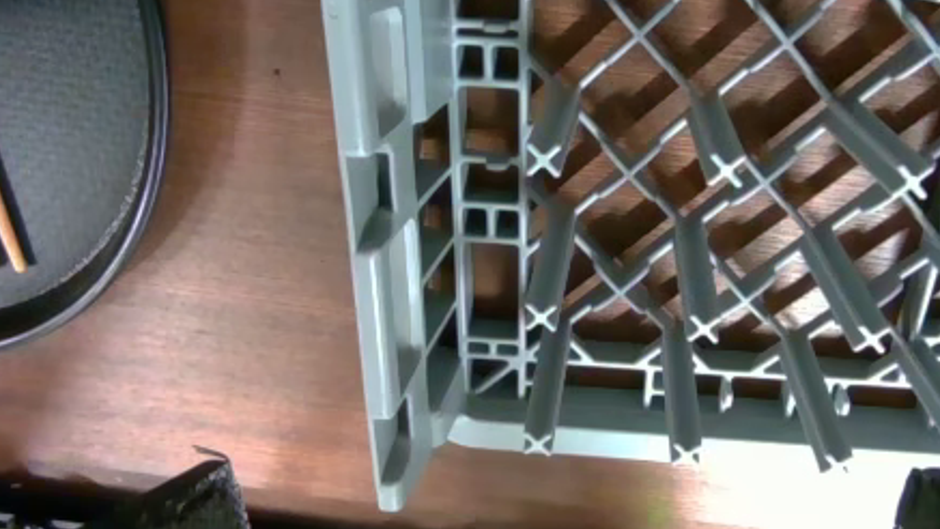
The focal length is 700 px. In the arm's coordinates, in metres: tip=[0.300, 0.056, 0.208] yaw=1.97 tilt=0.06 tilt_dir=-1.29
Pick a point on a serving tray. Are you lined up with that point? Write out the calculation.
Serving tray: pixel (65, 9)
Where the gripper would land: (607, 118)
Error right in the image ~ -0.226 m
Error up in the image ~ 0.043 m
Image right, in the arm's axes = (cos(yaw), sin(yaw)) = (cos(1.97), sin(1.97)) = (-0.389, 0.921)
Image up, in the arm's axes = (-sin(yaw), cos(yaw)) = (-0.921, -0.389)
Move = error right * image right + error up * image up = -0.226 * (-0.389, 0.921) + 0.043 * (-0.921, -0.389) = (0.048, -0.225) m
New position = tip + move = (0.300, 0.056) + (0.048, -0.225) = (0.348, -0.169) m
Distance to move = sqrt(0.048**2 + (-0.225)**2) = 0.230 m
Lined up (within 0.02 m)? 0.230 >= 0.02, so no
